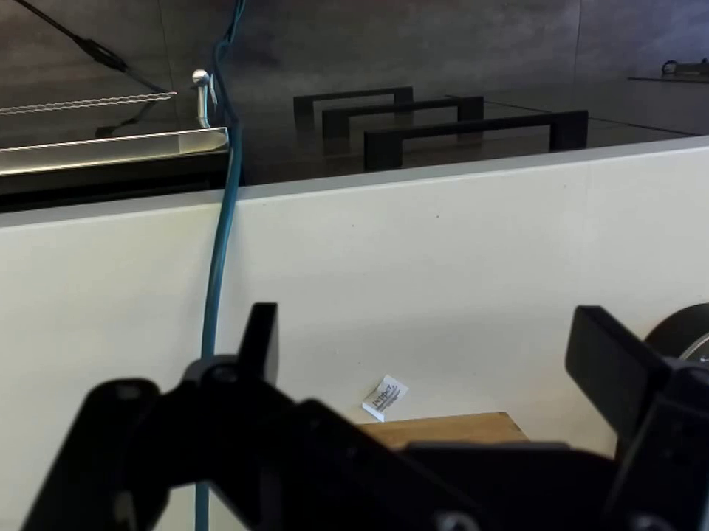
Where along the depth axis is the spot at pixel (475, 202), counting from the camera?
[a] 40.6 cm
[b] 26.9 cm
[a]
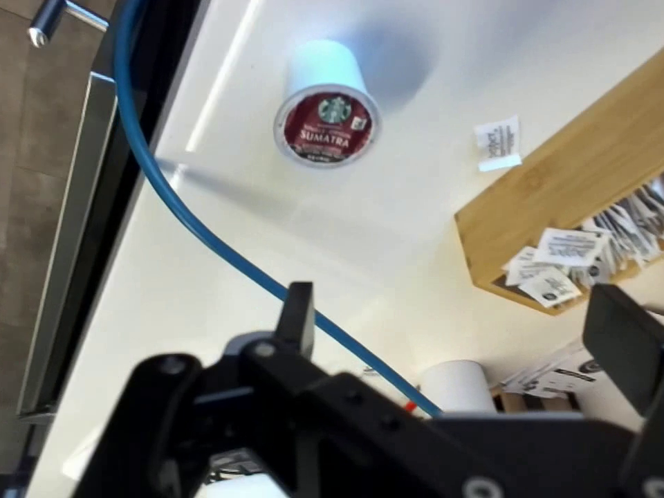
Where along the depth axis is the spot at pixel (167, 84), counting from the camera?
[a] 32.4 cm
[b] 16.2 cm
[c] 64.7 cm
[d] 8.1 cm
[a]
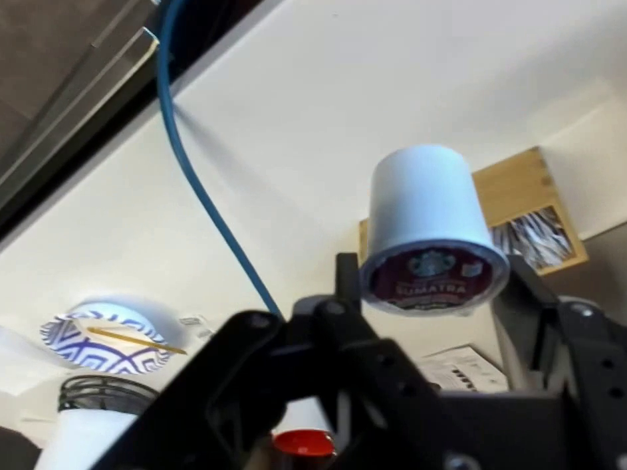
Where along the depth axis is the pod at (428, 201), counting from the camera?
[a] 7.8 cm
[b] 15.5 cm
[b]
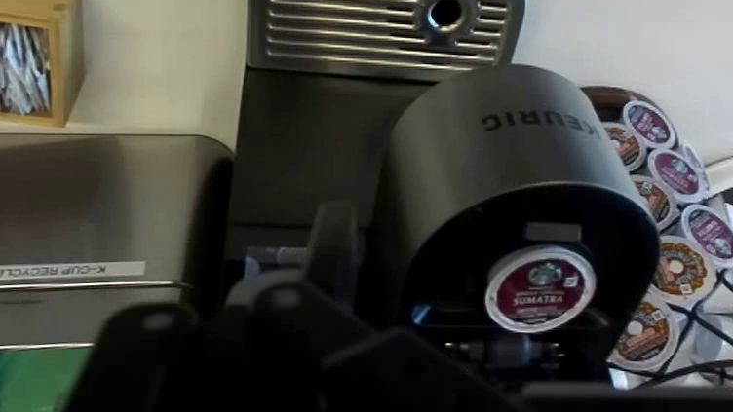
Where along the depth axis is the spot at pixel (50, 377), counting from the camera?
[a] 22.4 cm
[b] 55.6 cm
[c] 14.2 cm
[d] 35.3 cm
[b]
